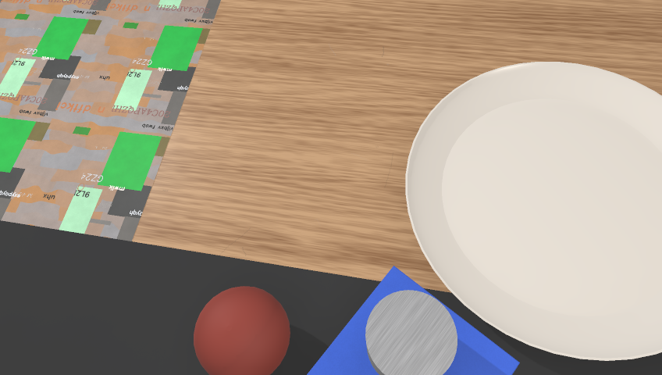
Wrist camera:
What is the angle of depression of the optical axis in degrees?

65

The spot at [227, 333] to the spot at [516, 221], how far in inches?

9

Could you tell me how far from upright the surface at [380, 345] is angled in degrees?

90

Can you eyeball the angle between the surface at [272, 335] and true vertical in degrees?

40

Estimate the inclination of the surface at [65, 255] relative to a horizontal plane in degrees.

0

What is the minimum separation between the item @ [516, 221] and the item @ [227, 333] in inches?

4

